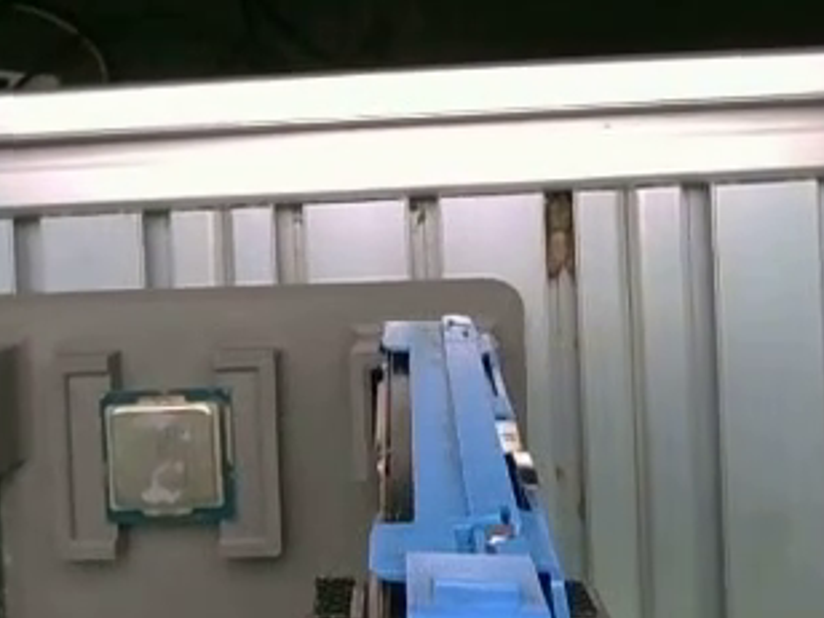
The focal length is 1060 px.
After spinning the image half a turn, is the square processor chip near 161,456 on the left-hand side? no
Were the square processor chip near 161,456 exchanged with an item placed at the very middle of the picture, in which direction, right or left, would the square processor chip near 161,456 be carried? right
